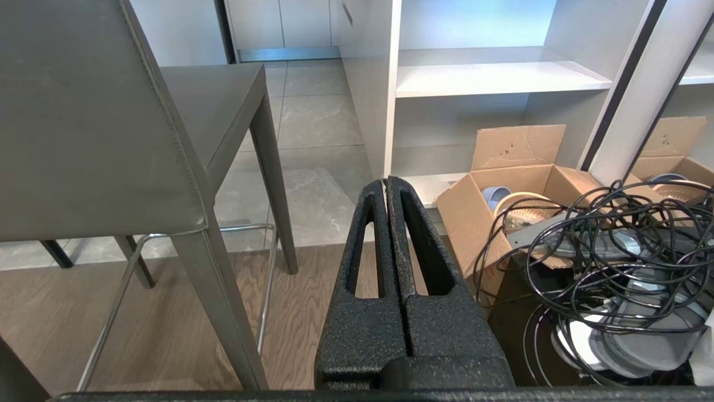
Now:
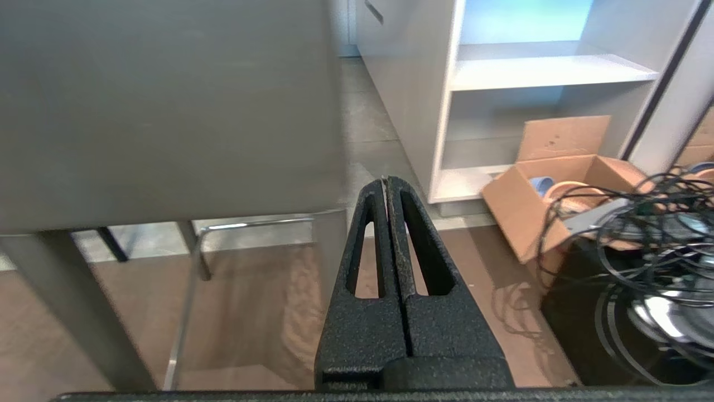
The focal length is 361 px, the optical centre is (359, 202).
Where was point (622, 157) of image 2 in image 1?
[582, 167]
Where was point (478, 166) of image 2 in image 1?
[440, 173]
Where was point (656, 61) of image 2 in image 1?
[611, 69]
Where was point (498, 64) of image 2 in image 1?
[451, 70]
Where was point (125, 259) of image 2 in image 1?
[70, 265]
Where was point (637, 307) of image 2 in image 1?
[559, 331]
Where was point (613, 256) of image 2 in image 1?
[546, 274]
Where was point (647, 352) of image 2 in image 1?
[566, 378]
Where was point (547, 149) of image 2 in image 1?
[502, 158]
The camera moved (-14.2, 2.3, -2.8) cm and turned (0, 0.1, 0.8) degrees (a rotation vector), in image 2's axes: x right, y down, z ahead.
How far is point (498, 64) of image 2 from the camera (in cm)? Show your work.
Same point in image 1: (451, 70)
Lens distortion: small
Corrected for the turn = (451, 70) rotated by (0, -0.1, -0.8) degrees = (448, 69)
Disparity in x = 448 - 498 = -50 px
Pixels from centre = 448 - 359 = 89 px
Depth = (focal length * move right - pixels from centre * move ahead) / disparity = (361 * (-14.2) - 89 * (-2.8)) / (-50) = (-5126.2 - (-249.2)) / (-50) = -4877 / (-50) = 97.5 cm
